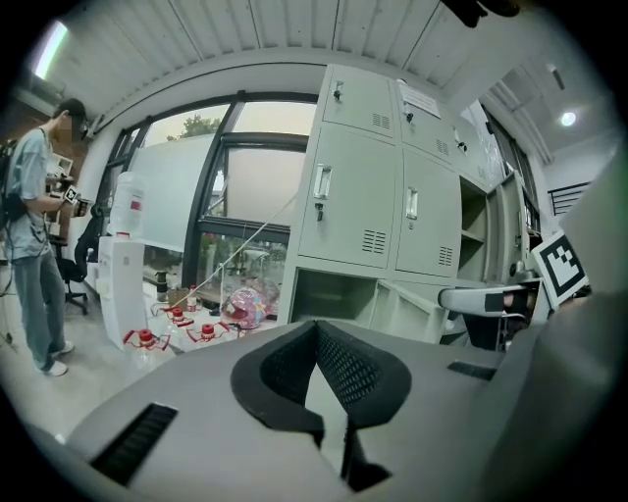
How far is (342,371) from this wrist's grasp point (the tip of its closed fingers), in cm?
4.3

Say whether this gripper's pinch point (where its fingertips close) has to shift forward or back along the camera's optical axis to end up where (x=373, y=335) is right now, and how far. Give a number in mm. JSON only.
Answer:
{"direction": "back", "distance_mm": 31}

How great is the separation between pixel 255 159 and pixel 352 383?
1564mm

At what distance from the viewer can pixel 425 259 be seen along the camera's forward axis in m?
0.421

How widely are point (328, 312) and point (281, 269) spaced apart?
0.716 meters

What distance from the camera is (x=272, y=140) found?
1.127 m

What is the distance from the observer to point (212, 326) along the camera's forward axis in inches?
25.82

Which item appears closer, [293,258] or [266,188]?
[293,258]

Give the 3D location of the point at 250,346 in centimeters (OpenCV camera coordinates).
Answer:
(-3.4, 5.3, 6.9)

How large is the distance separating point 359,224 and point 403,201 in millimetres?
174

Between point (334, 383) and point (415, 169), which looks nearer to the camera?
point (334, 383)

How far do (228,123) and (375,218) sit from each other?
1.688 m

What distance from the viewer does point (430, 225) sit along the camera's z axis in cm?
42.2

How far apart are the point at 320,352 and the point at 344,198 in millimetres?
395

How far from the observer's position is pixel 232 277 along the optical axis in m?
1.226

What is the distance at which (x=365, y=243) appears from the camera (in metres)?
0.412

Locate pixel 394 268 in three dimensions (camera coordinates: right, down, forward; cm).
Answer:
(24.6, 5.5, 41.6)

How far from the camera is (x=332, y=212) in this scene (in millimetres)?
408

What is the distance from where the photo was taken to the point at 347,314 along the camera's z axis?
64.0 centimetres

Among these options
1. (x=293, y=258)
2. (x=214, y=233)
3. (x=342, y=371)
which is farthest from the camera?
(x=214, y=233)

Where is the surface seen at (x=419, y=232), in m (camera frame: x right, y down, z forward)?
(0.341, -0.056, 0.420)

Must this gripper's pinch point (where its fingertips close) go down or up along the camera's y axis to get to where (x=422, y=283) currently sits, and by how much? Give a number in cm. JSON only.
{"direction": "down", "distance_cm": 5.8}

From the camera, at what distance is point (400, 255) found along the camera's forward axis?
417 millimetres

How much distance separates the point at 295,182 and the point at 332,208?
0.939 metres

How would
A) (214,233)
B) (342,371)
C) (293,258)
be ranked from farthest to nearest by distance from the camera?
(214,233), (293,258), (342,371)

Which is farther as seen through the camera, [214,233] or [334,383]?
[214,233]

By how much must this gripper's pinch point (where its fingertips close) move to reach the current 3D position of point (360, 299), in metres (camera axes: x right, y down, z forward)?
(0.185, 0.152, 0.472)
